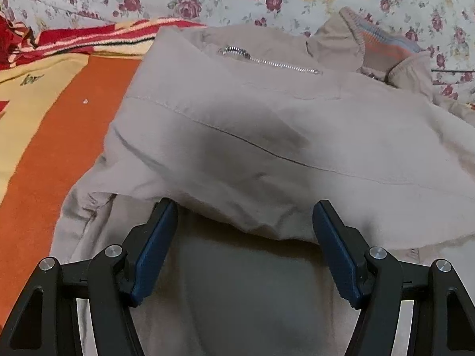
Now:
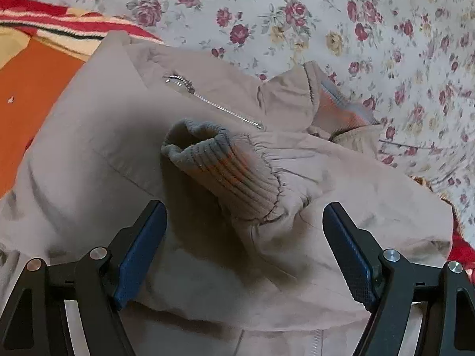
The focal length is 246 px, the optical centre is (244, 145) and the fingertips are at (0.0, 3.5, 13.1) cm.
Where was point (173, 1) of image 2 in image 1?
out of view
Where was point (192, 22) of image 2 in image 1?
[230, 4]
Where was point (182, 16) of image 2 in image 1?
[219, 1]
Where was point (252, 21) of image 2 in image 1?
out of view
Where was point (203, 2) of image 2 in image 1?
out of view
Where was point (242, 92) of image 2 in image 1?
[292, 48]
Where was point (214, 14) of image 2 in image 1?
out of view
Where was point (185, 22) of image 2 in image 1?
[224, 5]
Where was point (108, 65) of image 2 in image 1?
[167, 51]
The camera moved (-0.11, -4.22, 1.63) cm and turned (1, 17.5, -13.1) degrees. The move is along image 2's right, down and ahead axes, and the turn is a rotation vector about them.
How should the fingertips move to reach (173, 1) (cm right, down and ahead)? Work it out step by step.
Same point in image 1: out of view, so can't triangulate
Depth ≈ 21.1 cm
Right of the camera ≈ -7.2 cm
Down from the camera ≈ -14.7 cm
Offset = (right, down, depth) - fingertips = (-7.2, -14.7, 21.1) - (0.0, 3.5, 13.1) = (-7.2, -18.2, 8.0) cm
If I closed now, would that point be between the fingertips? no
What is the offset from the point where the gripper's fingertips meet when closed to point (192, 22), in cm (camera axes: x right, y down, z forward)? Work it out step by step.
Same point in image 1: (230, 4)
Lens distortion: too large to triangulate
Depth ≈ 22.5 cm
Right of the camera ≈ -5.3 cm
Down from the camera ≈ -12.6 cm
Offset = (right, down, depth) - fingertips = (-5.3, -12.6, 22.5) - (0.0, 3.5, 13.1) = (-5.3, -16.1, 9.4) cm
If I closed now, would that point be between the fingertips? no
